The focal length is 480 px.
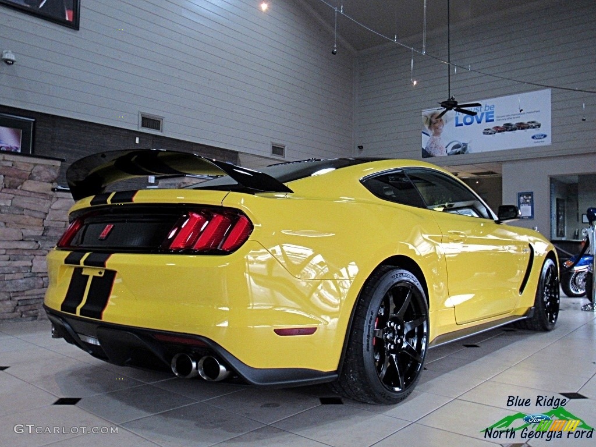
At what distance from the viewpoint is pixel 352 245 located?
1794mm

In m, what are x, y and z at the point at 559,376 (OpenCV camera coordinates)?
(1.35, 0.79, 2.46)

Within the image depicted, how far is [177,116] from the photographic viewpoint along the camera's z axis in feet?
31.5

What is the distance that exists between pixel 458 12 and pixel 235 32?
5717mm

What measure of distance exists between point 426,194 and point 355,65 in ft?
42.7

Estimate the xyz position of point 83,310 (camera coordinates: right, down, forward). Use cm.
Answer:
(-79, 32, 175)

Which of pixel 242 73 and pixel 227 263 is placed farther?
pixel 242 73

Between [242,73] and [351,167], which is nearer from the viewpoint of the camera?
[351,167]

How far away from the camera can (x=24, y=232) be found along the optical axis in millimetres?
4094

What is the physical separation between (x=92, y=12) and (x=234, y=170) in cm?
818

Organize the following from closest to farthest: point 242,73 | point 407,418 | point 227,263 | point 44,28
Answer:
1. point 227,263
2. point 407,418
3. point 44,28
4. point 242,73

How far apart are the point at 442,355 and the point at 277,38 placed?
33.9ft

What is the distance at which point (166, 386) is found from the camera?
2229mm

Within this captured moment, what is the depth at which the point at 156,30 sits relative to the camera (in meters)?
9.25

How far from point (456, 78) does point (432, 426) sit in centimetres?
1248

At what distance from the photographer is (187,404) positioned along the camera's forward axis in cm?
197

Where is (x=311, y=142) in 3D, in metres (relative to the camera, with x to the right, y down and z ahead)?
(0.37, -2.18, 12.77)

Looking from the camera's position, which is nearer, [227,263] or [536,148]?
[227,263]

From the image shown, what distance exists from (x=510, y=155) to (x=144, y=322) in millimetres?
11949

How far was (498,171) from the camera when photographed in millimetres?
13125

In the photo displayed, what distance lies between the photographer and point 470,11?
12016mm

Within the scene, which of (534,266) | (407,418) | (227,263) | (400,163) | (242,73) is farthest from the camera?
(242,73)

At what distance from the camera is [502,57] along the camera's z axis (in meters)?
12.0
